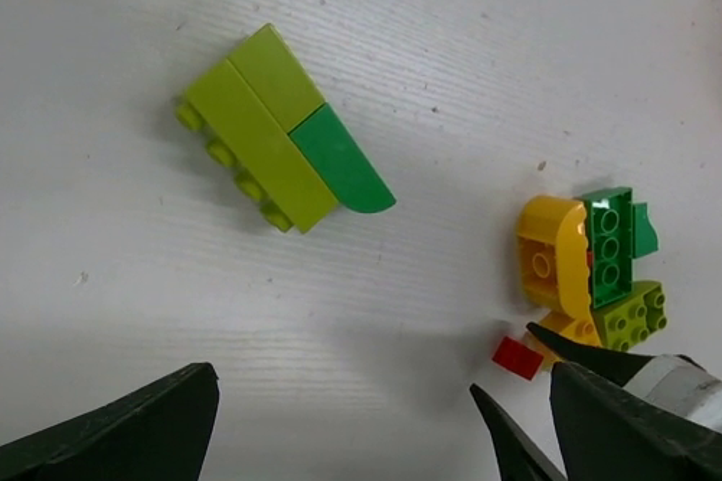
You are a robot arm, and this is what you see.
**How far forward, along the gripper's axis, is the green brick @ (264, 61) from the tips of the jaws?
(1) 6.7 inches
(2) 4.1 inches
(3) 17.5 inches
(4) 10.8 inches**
2

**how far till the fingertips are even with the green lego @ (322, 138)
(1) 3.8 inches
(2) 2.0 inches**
1

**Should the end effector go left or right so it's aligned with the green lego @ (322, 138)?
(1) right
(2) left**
2

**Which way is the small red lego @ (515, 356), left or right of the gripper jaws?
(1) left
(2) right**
2

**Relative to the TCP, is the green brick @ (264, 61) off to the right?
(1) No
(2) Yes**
1

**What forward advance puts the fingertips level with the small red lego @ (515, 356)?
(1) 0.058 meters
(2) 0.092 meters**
2

